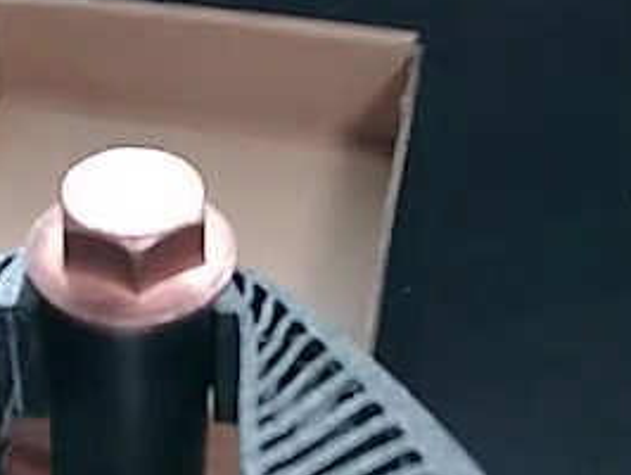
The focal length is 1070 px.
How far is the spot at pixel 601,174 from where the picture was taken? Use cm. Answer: around 38.5 centimetres
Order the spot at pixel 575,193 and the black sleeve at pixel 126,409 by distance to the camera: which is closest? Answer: the black sleeve at pixel 126,409
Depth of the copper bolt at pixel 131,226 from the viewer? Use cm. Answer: around 11.3 centimetres
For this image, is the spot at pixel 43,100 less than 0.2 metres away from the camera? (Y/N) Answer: N
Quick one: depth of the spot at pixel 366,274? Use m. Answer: around 0.348 metres
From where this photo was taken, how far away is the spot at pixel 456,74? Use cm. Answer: around 42.8 centimetres
